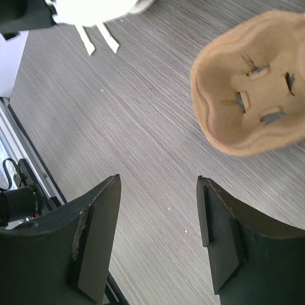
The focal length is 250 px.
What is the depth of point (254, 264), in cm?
6.1
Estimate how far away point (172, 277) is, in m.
0.321
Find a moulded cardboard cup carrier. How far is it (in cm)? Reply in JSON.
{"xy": [277, 82], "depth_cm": 22.4}
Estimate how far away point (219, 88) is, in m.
0.238
